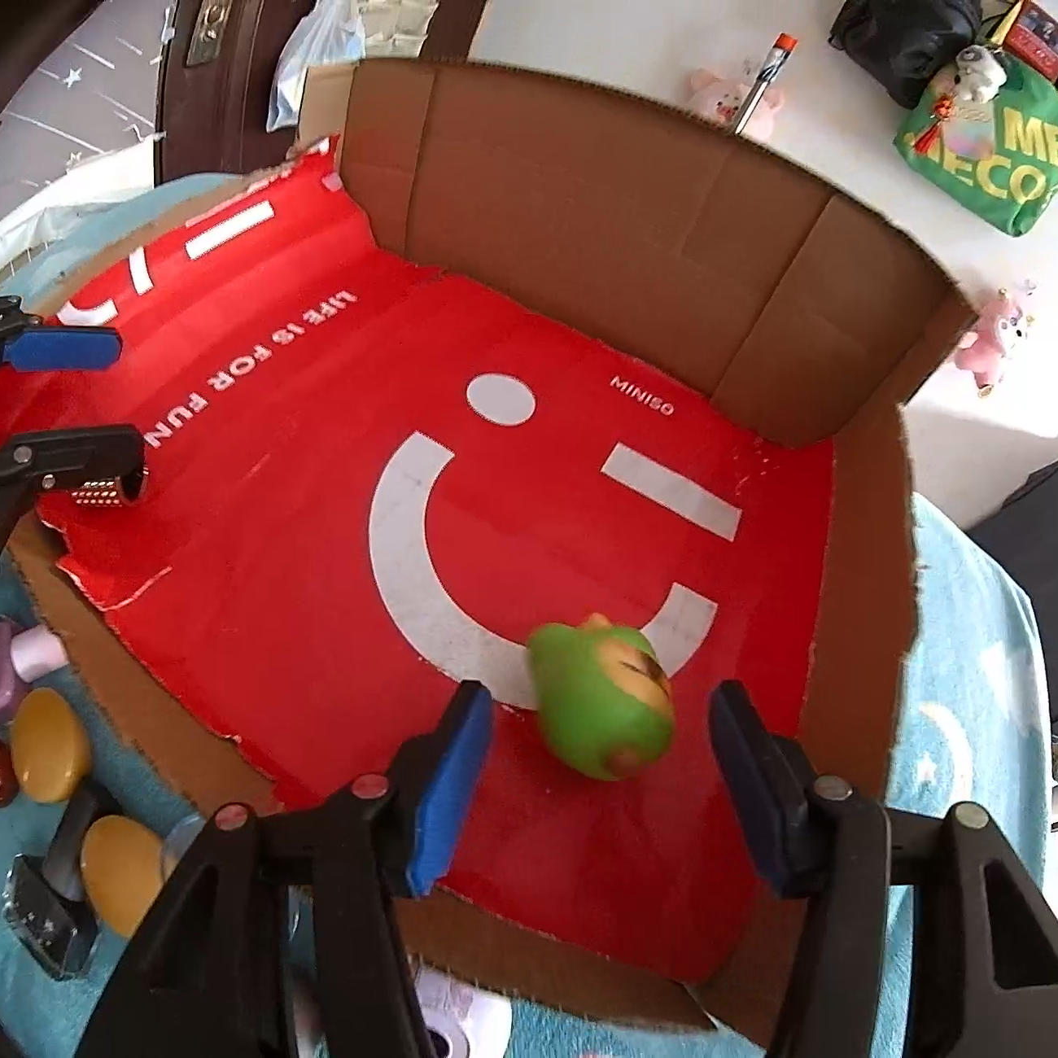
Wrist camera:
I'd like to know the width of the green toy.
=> 3.6 cm.
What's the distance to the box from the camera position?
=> 18.8 cm.
